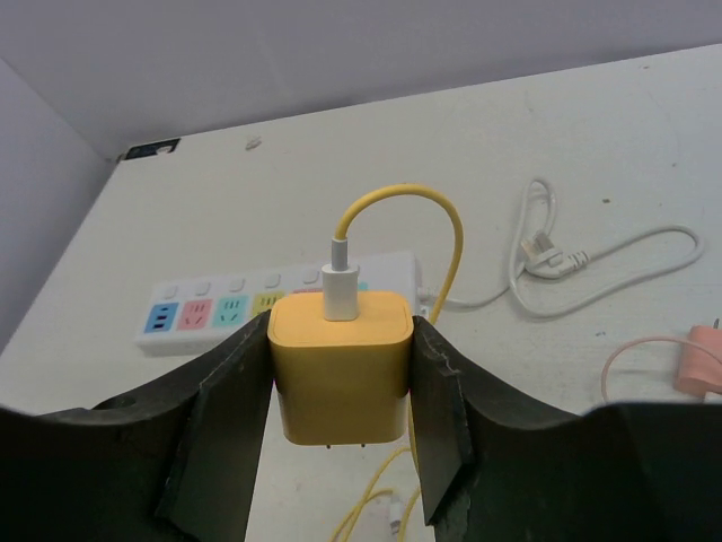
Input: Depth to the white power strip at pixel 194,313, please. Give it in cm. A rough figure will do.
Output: 45 centimetres
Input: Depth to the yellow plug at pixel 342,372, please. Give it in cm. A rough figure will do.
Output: 13 centimetres
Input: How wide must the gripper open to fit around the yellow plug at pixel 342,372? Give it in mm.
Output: 38 millimetres
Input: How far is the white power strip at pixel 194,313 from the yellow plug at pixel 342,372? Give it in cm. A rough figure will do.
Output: 37 centimetres
